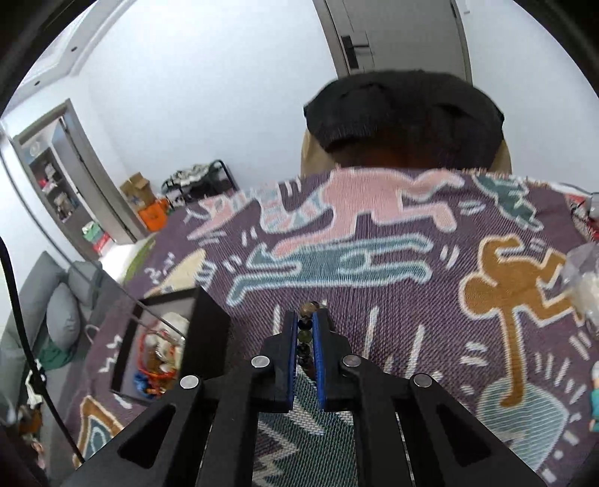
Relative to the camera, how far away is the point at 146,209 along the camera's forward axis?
80.34 inches

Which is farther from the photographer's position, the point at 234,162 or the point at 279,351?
the point at 234,162

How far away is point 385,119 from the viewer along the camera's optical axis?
0.402 metres

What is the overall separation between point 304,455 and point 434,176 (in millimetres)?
355

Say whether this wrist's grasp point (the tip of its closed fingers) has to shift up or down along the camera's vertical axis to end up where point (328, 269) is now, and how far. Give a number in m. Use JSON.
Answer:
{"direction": "up", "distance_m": 0.025}

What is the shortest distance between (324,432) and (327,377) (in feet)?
0.357

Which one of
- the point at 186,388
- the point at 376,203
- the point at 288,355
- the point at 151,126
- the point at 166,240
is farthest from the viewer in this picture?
the point at 151,126

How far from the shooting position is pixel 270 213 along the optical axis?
1.167ft

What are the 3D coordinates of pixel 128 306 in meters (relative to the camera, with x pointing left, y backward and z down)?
(0.289, -0.297, 0.080)

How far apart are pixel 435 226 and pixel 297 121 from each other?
4.743ft

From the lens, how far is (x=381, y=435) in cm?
4.4

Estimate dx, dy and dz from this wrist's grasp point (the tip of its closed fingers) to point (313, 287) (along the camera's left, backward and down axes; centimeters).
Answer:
(-1.0, -10.6, -0.6)

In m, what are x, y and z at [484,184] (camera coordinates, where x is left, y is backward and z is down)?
(-0.260, -0.244, -0.105)

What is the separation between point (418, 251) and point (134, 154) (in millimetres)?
2518

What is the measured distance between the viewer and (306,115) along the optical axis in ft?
1.521

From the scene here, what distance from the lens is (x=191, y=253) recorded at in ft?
1.141

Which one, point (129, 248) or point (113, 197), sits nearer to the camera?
point (113, 197)

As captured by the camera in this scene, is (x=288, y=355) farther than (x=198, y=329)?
No

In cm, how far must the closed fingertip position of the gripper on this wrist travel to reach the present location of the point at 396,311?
10.2

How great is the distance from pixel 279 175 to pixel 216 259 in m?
1.550

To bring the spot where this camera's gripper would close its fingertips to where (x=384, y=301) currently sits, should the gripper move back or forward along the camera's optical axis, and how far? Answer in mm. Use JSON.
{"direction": "forward", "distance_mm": 71}

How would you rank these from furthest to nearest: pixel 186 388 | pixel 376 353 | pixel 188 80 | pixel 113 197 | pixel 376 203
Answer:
1. pixel 113 197
2. pixel 188 80
3. pixel 376 203
4. pixel 376 353
5. pixel 186 388

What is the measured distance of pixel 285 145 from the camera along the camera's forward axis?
4.977 feet

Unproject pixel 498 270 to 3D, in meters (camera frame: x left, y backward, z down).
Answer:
(-0.201, -0.175, 0.013)

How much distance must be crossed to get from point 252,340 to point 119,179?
2.733m

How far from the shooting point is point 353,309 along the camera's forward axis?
20.4 centimetres

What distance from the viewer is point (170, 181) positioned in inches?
64.59
